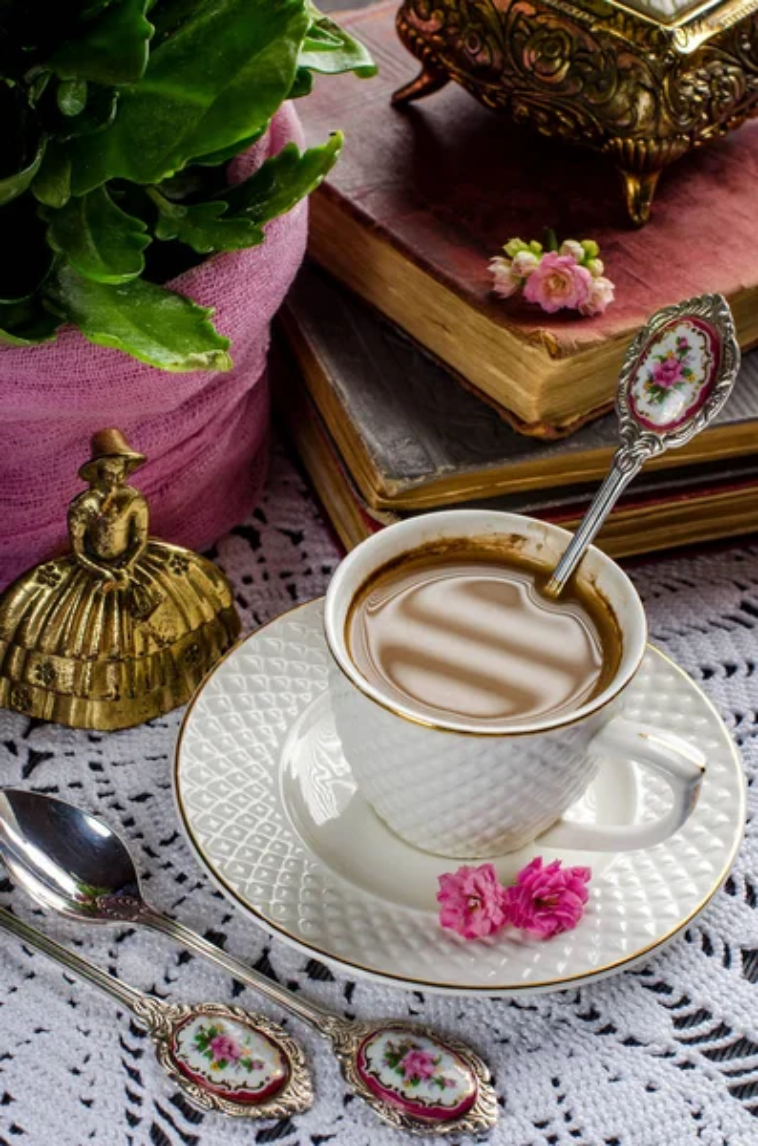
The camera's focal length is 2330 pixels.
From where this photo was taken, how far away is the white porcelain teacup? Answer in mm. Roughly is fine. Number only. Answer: 552
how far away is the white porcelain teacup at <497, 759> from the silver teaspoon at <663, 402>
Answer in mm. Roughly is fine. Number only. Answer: 122
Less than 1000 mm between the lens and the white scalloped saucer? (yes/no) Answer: yes
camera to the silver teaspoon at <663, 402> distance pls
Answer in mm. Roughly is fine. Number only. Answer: 621
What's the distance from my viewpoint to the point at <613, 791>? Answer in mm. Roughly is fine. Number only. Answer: 606
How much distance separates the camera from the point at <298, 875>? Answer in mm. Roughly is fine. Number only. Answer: 575
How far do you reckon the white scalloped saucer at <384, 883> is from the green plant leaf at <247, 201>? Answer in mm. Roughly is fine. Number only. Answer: 177
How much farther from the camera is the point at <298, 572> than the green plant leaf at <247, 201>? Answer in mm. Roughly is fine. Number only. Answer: 92
